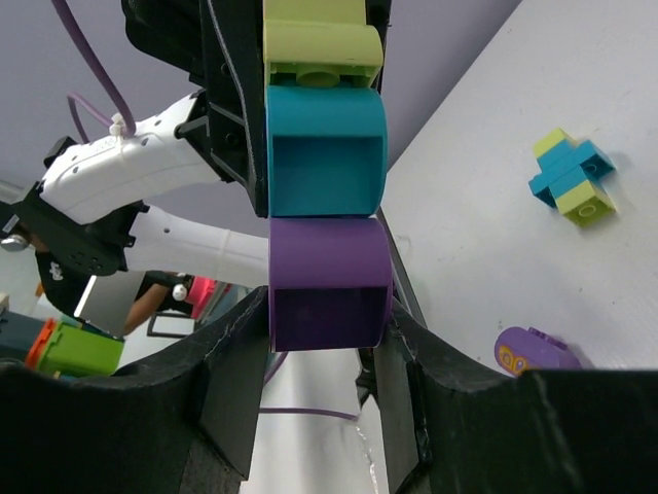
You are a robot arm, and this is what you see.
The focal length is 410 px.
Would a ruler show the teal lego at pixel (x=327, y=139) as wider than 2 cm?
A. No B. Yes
B.
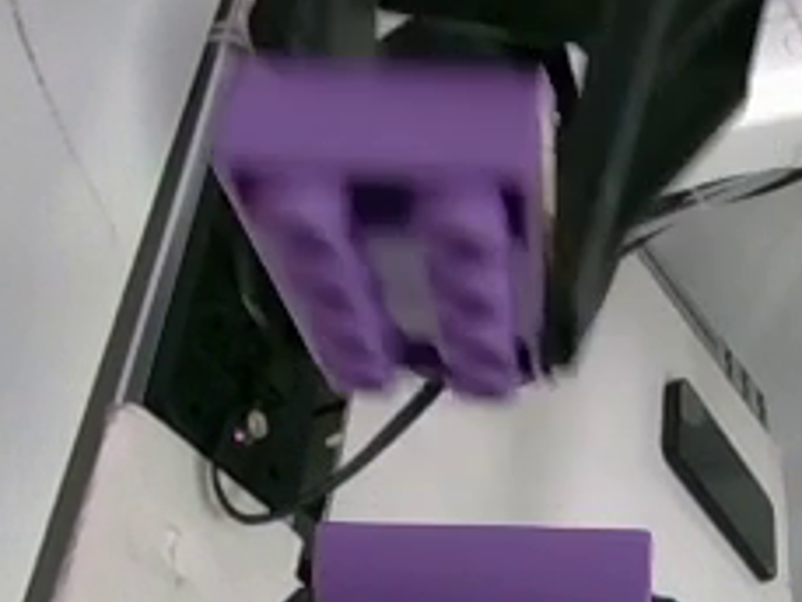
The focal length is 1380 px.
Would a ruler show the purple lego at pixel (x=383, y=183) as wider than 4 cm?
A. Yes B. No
B.
